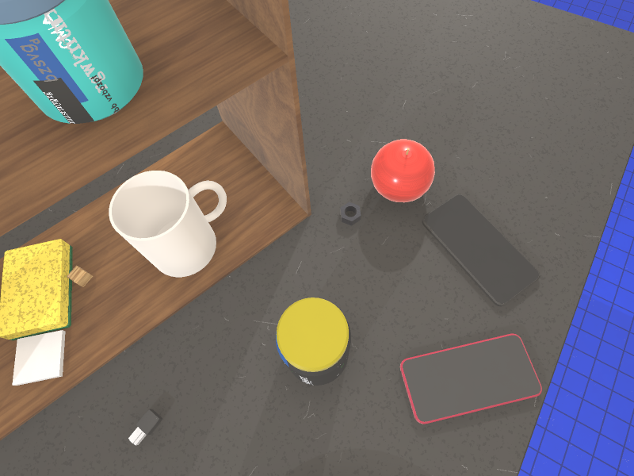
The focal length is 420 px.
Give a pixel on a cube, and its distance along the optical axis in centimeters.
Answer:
(79,276), 51.9 centimeters

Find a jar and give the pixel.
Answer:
[314, 340]

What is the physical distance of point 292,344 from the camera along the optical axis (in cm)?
38.2

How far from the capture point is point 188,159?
23.98 inches

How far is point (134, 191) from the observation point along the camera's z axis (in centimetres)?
47.7

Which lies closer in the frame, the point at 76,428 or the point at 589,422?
the point at 76,428

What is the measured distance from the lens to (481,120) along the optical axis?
62.4 centimetres

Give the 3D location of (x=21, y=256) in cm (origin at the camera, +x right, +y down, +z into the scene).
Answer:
(-37.4, 2.3, 52.4)

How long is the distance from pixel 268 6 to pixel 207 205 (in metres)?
0.322

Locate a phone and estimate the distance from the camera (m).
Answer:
(469, 378), 0.464 m

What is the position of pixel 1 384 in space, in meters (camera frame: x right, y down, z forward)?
(-0.369, 0.171, 0.485)

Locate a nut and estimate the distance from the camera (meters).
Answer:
(350, 208), 0.562 meters

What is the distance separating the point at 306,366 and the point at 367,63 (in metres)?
0.514

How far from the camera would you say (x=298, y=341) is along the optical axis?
0.383 meters

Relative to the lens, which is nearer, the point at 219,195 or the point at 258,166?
the point at 219,195

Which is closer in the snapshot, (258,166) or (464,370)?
(464,370)

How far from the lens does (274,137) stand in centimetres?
47.6

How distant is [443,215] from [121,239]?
0.432 meters

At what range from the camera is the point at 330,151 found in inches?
24.05

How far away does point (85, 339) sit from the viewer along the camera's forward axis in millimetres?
503

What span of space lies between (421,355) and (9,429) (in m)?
0.471
